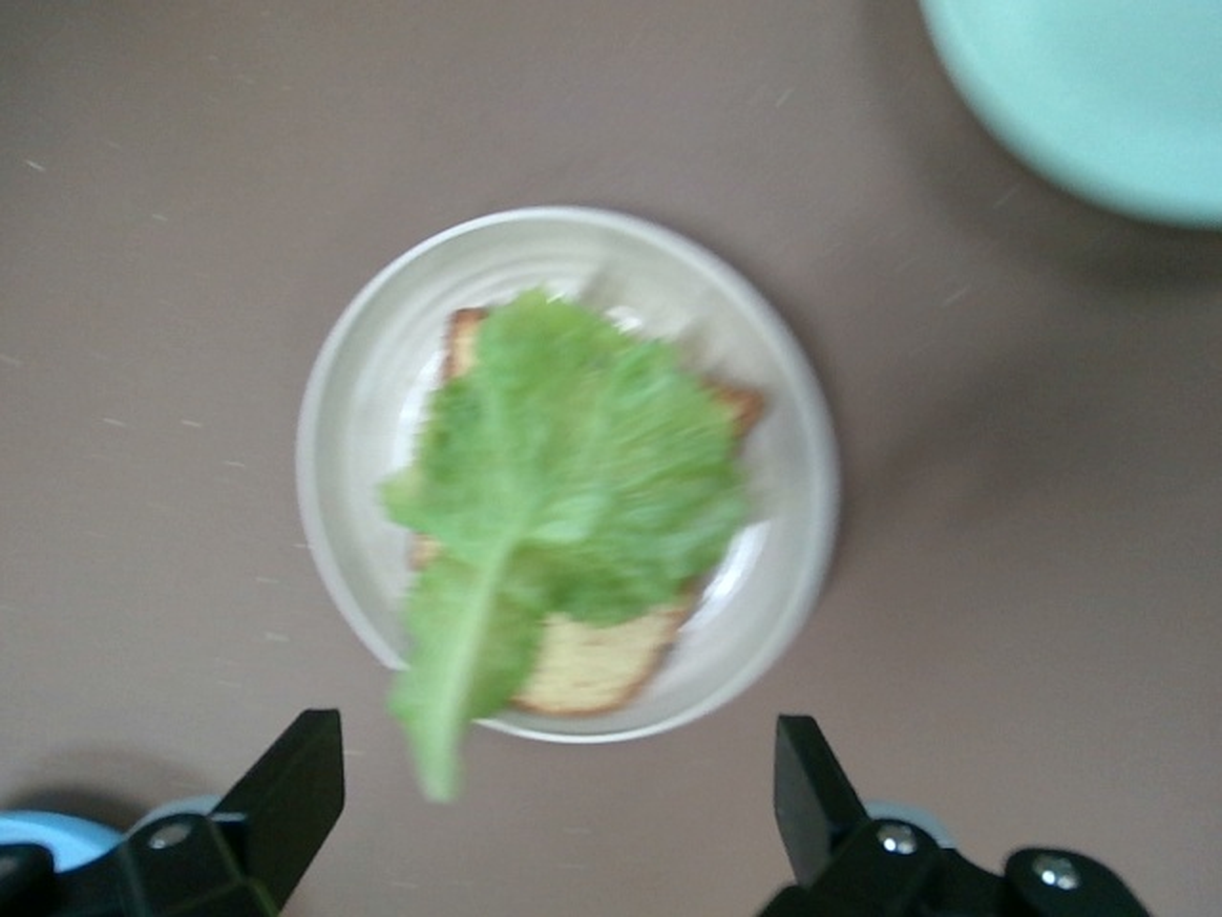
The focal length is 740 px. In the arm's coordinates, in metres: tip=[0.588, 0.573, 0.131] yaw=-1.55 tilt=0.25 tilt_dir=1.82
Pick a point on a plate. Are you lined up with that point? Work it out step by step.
Plate: pixel (774, 554)
Spot straight below the gripper: (645, 592)
Gap right in the picture ≈ 0.042 m
Gap up in the picture ≈ 0.007 m
Picture right, in the arm's axes = (cos(yaw), sin(yaw)) = (cos(-1.55), sin(-1.55)) = (0.021, -1.000)
Picture up, in the arm's axes = (-sin(yaw), cos(yaw)) = (1.000, 0.021)
Move = gap right · picture right + gap up · picture up = 0.042 · (0.021, -1.000) + 0.007 · (1.000, 0.021) = (0.008, -0.042) m
New position = tip + move = (0.588, 0.573) + (0.008, -0.042) = (0.596, 0.531) m
Distance to move = √(0.008² + (-0.042)²) = 0.043 m
Lined up (within 0.02 m)? 0.043 ≥ 0.02, so no
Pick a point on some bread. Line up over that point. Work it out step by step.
Bread: pixel (602, 660)
Spot straight below the gripper: (645, 592)
Gap right in the picture ≈ -0.019 m
Gap up in the picture ≈ -0.032 m
Picture right, in the arm's axes = (cos(yaw), sin(yaw)) = (cos(-1.55), sin(-1.55)) = (0.021, -1.000)
Picture up, in the arm's axes = (-sin(yaw), cos(yaw)) = (1.000, 0.021)
Move = gap right · picture right + gap up · picture up = -0.019 · (0.021, -1.000) + (-0.032) · (1.000, 0.021) = (-0.032, 0.018) m
New position = tip + move = (0.588, 0.573) + (-0.032, 0.018) = (0.556, 0.591) m
Distance to move = √((-0.032)² + 0.018²) = 0.037 m
Already lined up (within 0.02 m)? 0.037 ≥ 0.02, so no
